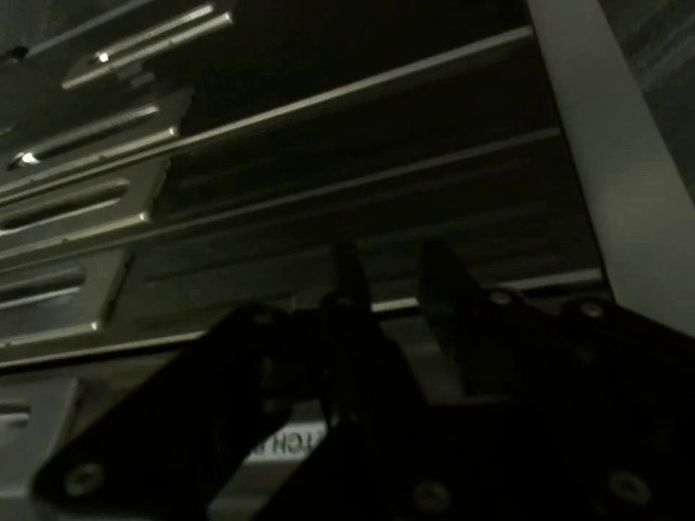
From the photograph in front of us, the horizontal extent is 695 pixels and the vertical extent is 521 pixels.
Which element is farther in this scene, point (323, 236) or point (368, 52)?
point (368, 52)

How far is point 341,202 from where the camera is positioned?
25.1 centimetres

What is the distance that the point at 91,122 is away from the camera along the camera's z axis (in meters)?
0.434

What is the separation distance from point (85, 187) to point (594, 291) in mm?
324

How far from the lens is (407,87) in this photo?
0.953 ft

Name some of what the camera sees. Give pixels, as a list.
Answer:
- upside-down label (289, 443)

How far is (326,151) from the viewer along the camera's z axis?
281 millimetres

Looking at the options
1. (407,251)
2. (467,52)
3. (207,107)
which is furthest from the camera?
(207,107)

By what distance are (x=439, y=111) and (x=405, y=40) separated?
0.265ft

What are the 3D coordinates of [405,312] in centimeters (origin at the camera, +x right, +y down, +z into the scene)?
(2.1, 1.9, 19.9)

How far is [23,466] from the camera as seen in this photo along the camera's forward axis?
22.3cm

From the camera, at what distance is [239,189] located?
0.289 meters

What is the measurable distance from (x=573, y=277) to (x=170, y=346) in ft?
0.549

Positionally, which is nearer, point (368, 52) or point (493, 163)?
point (493, 163)

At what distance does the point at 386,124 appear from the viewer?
0.276m

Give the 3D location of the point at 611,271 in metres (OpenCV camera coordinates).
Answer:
(0.087, 0.004, 0.180)

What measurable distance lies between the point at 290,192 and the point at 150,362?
0.348ft

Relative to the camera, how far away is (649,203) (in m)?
0.193
